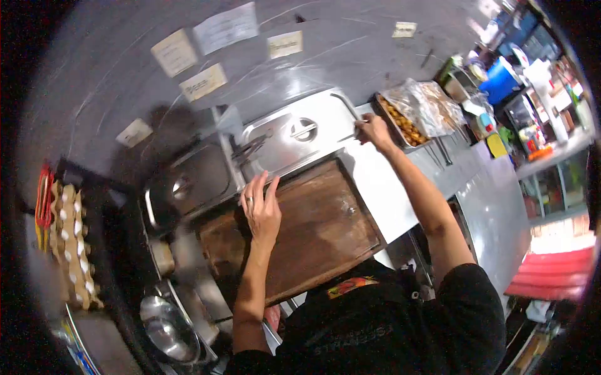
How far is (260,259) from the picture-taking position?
37.4 cm

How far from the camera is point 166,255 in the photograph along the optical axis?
1.538 ft

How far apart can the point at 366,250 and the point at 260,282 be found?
297 mm

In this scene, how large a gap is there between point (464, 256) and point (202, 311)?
66.9 cm

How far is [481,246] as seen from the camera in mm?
536

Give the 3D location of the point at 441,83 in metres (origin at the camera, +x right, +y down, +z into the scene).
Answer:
(0.601, -0.462, 0.610)

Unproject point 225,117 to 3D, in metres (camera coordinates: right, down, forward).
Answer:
(-0.199, -0.167, 0.410)

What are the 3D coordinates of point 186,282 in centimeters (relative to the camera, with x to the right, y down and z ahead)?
(-38.4, 30.2, 46.4)

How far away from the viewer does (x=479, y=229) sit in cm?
55.4

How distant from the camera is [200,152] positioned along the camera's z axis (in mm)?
419

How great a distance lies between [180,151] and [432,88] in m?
0.999

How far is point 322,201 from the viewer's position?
55.0cm

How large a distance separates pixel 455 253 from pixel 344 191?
0.363 meters

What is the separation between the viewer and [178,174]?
1.371ft

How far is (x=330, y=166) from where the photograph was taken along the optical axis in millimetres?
573

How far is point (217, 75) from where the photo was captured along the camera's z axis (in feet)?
0.953
